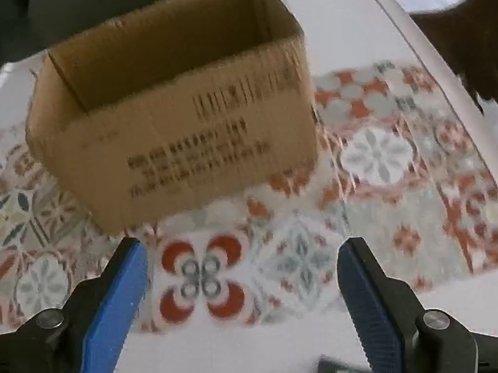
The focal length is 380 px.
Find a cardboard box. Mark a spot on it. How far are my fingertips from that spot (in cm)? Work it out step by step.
Where the fingertips would meet: at (246, 246), depth ≈ 12.9 cm
Cardboard box: at (176, 104), depth ≈ 27.3 cm
Ahead = object depth - fingertip depth = 27.3 - 12.9 = 14.4 cm
Right of the fingertips ≈ -4.9 cm
Down from the fingertips ≈ -6.3 cm
Distance = sqrt(ahead^2 + right^2 + down^2) = sqrt(14.4^2 + (-4.9)^2 + (-6.3)^2) = 16.5 cm
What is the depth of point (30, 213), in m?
0.42
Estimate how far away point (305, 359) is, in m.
0.25
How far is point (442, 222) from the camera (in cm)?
29.6
